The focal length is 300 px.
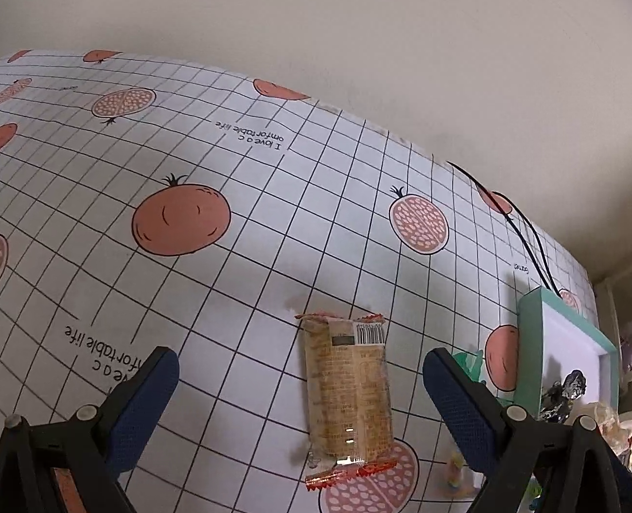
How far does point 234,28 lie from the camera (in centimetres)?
28.8

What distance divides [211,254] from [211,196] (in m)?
0.049

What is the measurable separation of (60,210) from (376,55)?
1.155 ft

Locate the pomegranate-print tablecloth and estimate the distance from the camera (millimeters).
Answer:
(203, 282), 174 millimeters

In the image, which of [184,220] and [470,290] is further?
[470,290]

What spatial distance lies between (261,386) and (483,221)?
28.3 cm

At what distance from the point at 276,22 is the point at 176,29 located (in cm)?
14.9

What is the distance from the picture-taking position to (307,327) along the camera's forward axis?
17.1 cm

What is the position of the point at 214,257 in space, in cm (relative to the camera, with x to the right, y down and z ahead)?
(-6.5, 0.0, 18.5)

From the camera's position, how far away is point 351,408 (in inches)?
5.45

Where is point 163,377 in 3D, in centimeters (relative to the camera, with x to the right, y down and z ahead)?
(-5.2, 4.1, 8.7)

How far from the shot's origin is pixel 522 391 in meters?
0.190

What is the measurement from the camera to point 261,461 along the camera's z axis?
0.132 meters

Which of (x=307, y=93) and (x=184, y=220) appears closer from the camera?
(x=184, y=220)

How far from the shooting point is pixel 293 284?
0.192 meters

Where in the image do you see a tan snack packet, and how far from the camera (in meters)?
(347, 399), 0.141 meters

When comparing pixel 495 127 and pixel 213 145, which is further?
pixel 495 127

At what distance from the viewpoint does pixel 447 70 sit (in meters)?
0.273

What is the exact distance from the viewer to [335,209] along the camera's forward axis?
23.5cm
